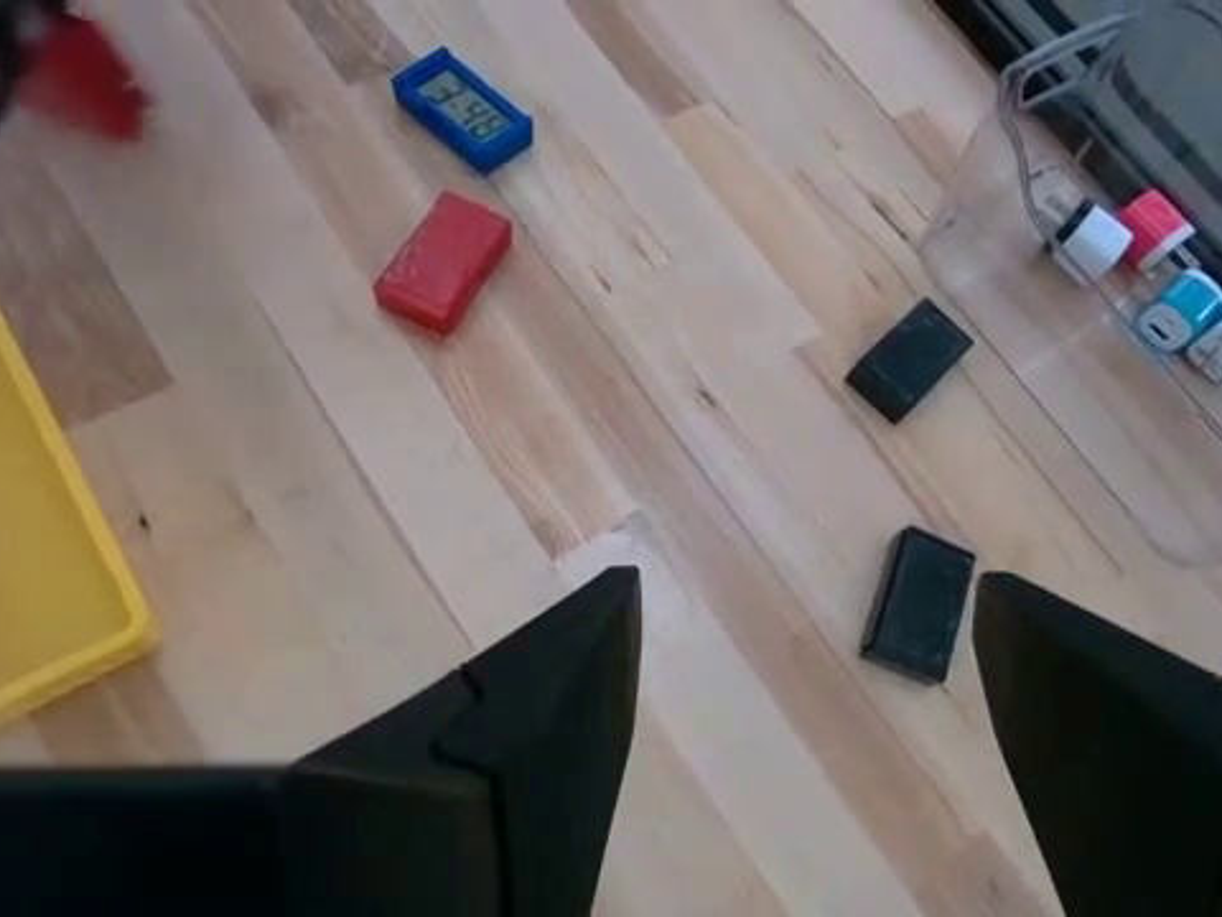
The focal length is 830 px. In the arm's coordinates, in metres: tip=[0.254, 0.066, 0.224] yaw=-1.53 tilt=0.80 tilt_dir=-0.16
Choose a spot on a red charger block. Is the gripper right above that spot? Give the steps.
Red charger block: pixel (431, 281)
Going straight down, the gripper lands at: (633, 753)
Offset right in the picture: about -0.102 m
Offset up in the picture: about 0.193 m
Picture right, in the arm's axes = (cos(yaw), sin(yaw)) = (cos(-1.53), sin(-1.53)) = (0.041, -0.999)
Picture up, in the arm's axes = (-sin(yaw), cos(yaw)) = (0.999, 0.041)
Move = offset right * picture right + offset up * picture up = -0.102 * (0.041, -0.999) + 0.193 * (0.999, 0.041) = (0.189, 0.110) m
Target = tip + move = (0.254, 0.066) + (0.189, 0.110) = (0.443, 0.176) m
Distance to move = sqrt(0.189^2 + 0.110^2) = 0.219 m
Lined up (within 0.02 m)? 0.219 >= 0.02, so no
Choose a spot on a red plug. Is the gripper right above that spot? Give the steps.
Red plug: pixel (80, 87)
Going straight down, the gripper lands at: (633, 753)
Offset right in the picture: about -0.247 m
Offset up in the picture: about 0.250 m
Picture right, in the arm's axes = (cos(yaw), sin(yaw)) = (cos(-1.53), sin(-1.53)) = (0.041, -0.999)
Picture up, in the arm's axes = (-sin(yaw), cos(yaw)) = (0.999, 0.041)
Move = offset right * picture right + offset up * picture up = -0.247 * (0.041, -0.999) + 0.250 * (0.999, 0.041) = (0.240, 0.257) m
Target = tip + move = (0.254, 0.066) + (0.240, 0.257) = (0.494, 0.323) m
Distance to move = sqrt(0.240^2 + 0.257^2) = 0.352 m
Lined up (within 0.02 m)? 0.352 >= 0.02, so no
